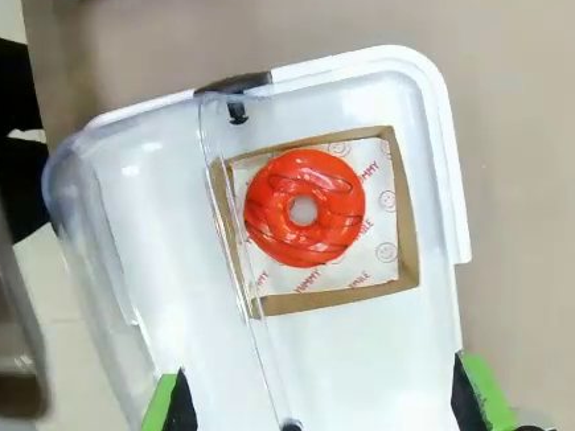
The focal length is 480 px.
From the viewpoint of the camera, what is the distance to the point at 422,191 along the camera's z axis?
371 millimetres

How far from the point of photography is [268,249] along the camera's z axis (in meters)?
0.368

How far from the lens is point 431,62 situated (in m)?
0.334

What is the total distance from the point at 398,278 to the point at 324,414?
160mm

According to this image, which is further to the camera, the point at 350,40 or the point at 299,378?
the point at 299,378

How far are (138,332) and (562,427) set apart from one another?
1.502ft

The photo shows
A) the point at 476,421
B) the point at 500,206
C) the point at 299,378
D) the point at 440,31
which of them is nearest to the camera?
the point at 476,421

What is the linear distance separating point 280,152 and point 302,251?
7.7cm

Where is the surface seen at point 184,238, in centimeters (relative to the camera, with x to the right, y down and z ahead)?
(-8.9, 2.0, 40.5)

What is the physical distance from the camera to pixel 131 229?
0.406m

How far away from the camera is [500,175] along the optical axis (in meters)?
0.376

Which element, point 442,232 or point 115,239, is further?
point 115,239

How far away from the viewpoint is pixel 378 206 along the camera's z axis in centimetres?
37.8

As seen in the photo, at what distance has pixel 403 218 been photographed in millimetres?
374

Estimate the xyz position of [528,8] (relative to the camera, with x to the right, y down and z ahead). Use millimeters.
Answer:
(199, -175, 340)

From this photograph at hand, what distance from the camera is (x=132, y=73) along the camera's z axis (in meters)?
0.381

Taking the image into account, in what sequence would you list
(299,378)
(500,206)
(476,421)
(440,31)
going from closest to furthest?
(476,421) → (440,31) → (500,206) → (299,378)

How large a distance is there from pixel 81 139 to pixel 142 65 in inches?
3.15

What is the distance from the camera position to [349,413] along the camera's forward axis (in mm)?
429

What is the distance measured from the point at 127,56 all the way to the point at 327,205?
0.211 metres

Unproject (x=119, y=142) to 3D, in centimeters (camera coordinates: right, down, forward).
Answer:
(-14.3, -6.2, 38.6)

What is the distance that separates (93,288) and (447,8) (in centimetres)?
37.5

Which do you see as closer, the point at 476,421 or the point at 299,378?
the point at 476,421
